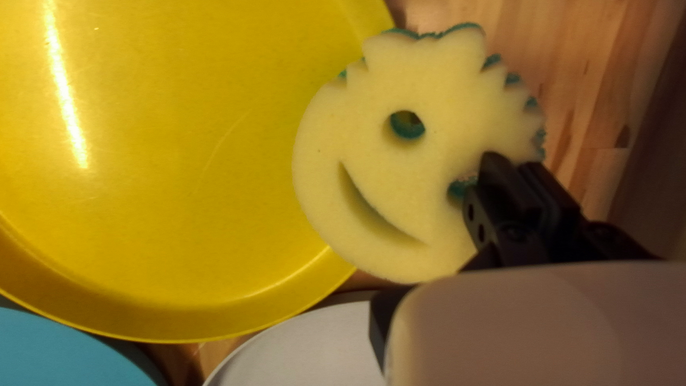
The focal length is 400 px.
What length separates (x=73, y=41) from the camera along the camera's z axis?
191 mm

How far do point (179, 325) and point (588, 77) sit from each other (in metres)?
0.288

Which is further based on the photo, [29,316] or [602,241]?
[29,316]

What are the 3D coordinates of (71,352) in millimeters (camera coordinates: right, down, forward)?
(-183, 108, 275)

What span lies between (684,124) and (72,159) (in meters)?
0.361

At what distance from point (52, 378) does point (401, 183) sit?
0.292 m

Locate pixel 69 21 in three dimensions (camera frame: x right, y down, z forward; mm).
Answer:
(-127, -79, 186)

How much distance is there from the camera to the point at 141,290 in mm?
259

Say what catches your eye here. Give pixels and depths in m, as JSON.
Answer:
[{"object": "yellow plate", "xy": [209, 123], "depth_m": 0.216}]

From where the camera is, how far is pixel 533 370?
6.1 centimetres

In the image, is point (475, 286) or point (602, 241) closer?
point (475, 286)

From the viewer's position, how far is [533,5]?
8.30 inches

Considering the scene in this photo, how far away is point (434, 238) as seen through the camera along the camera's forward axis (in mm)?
162

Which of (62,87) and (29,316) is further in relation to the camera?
(29,316)

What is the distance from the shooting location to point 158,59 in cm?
19.9

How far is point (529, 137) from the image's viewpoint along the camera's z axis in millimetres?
144

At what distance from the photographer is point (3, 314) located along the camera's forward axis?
0.835 feet

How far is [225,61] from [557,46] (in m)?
0.179
